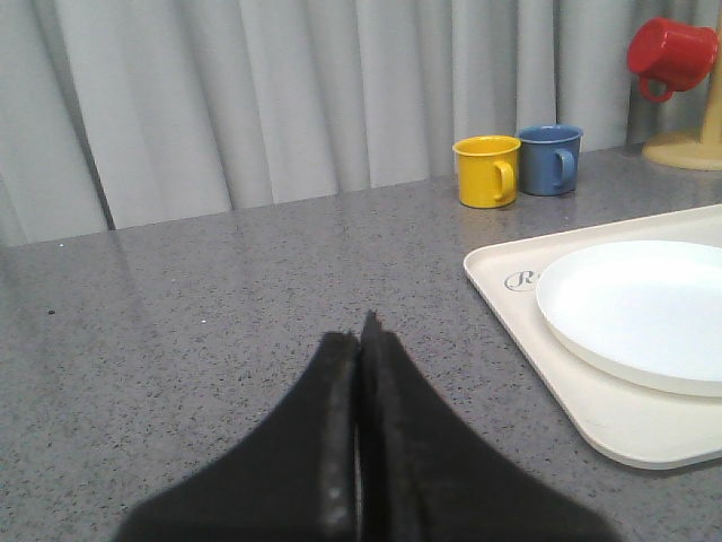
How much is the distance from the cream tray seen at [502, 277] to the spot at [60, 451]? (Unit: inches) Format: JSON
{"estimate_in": 14.3}
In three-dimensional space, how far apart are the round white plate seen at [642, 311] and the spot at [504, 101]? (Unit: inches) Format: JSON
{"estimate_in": 16.6}
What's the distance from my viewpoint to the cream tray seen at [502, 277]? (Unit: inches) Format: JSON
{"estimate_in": 19.4}
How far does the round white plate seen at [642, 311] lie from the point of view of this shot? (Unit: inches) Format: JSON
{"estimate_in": 16.4}
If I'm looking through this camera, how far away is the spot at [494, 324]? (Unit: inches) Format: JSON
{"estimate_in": 17.0}
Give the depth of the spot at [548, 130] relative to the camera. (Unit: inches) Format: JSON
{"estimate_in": 26.8}
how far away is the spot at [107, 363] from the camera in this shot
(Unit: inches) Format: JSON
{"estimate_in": 17.8}
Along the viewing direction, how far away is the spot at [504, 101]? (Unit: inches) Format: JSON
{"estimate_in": 29.8}
